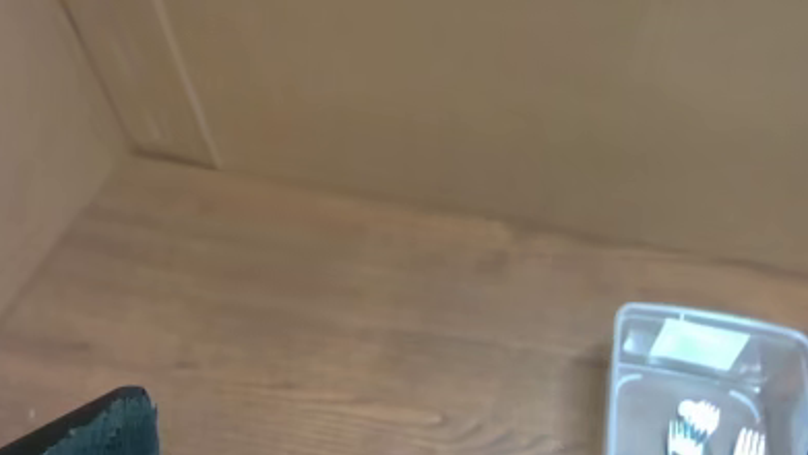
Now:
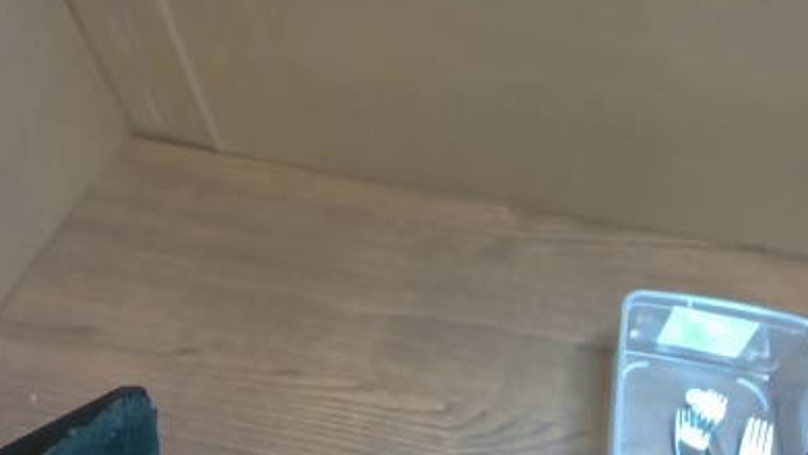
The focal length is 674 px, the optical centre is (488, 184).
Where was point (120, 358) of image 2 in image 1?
[119, 373]
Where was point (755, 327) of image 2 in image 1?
[746, 340]
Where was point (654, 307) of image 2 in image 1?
[646, 319]
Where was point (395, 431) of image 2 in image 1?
[392, 444]
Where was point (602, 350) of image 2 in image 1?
[596, 363]
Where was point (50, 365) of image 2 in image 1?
[49, 379]
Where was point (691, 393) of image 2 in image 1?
[684, 405]
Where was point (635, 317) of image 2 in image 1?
[628, 330]
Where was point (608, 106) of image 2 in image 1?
[600, 123]
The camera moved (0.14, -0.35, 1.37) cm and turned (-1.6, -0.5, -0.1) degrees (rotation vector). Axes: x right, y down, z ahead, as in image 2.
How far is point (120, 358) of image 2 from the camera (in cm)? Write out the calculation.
In image 1: (119, 373)
Lens distortion: small
Corrected for the turn = (119, 373) rotated by (1.6, 0.5, 0.1) degrees = (129, 351)
Disparity in x = 129 − 120 = 9 px, too small to triangulate
Estimated depth ≈ 66.1 cm
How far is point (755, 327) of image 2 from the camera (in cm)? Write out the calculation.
In image 1: (746, 340)
Lens distortion: small
Corrected for the turn = (746, 340) rotated by (1.6, 0.5, 0.1) degrees = (751, 321)
Disparity in y = 321 − 327 = -6 px, too small to triangulate
Estimated depth ≈ 63.5 cm
